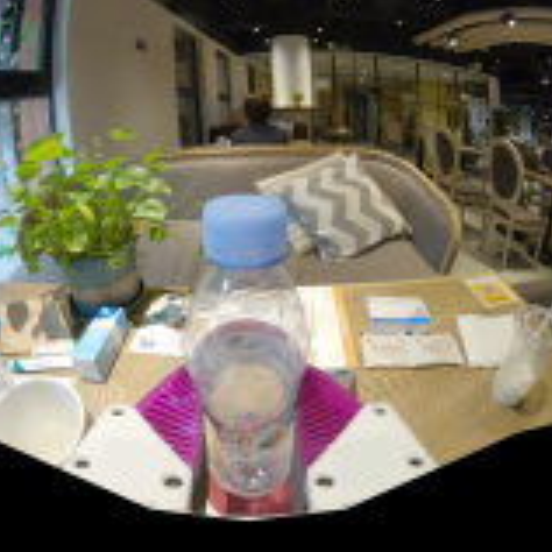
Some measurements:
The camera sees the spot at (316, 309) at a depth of 38.7 cm.
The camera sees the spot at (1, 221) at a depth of 29.7 cm.
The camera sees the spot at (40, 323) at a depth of 37.5 cm.
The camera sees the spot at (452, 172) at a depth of 231.1 cm.
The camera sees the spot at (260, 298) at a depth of 9.5 cm.
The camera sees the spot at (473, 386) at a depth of 30.8 cm.
